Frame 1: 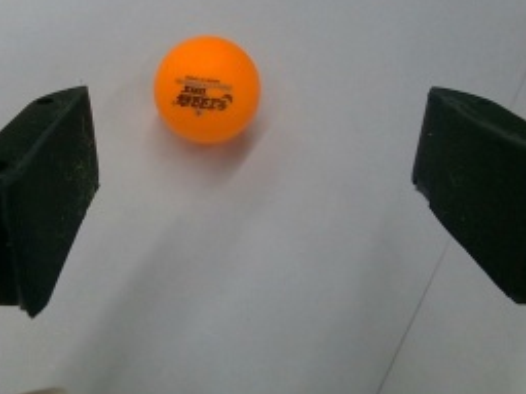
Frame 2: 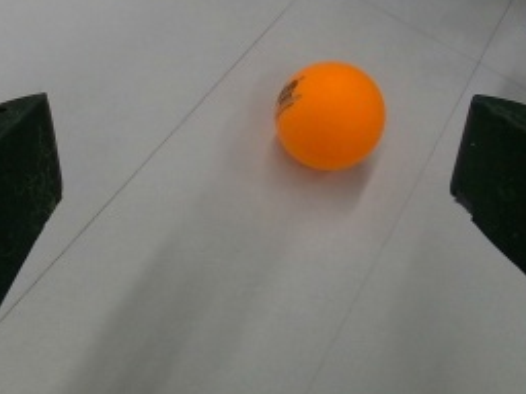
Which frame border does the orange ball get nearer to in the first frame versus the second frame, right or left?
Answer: left
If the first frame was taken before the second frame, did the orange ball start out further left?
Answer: yes
